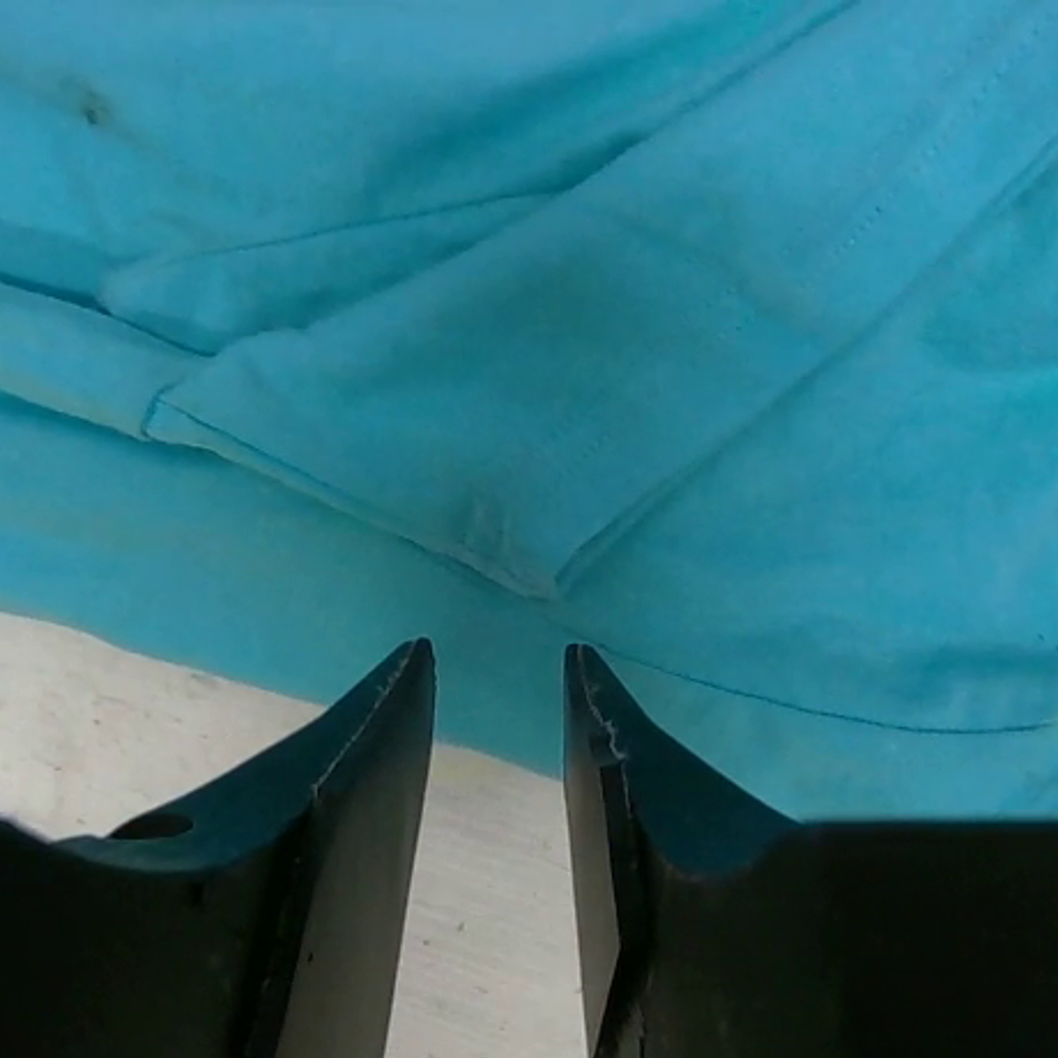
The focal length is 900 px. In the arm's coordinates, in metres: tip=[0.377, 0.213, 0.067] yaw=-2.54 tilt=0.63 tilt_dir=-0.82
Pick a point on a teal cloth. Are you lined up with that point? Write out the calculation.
Teal cloth: at (796, 355)
Going straight down, the gripper lands at: (522, 604)
Gap right in the picture ≈ 0.050 m
Gap up in the picture ≈ 0.050 m
Picture right, in the arm's axes = (cos(yaw), sin(yaw)) = (cos(-2.54), sin(-2.54)) = (-0.824, -0.566)
Picture up, in the arm's axes = (-sin(yaw), cos(yaw)) = (0.566, -0.824)
Move = gap right × picture right + gap up × picture up = 0.050 × (-0.824, -0.566) + 0.050 × (0.566, -0.824) = (-0.013, -0.070) m
Target = tip + move = (0.377, 0.213) + (-0.013, -0.070) = (0.364, 0.143) m
Length of the move = √((-0.013)² + (-0.070)²) = 0.071 m
Lined up (within 0.02 m)? 0.071 ≥ 0.02, so no
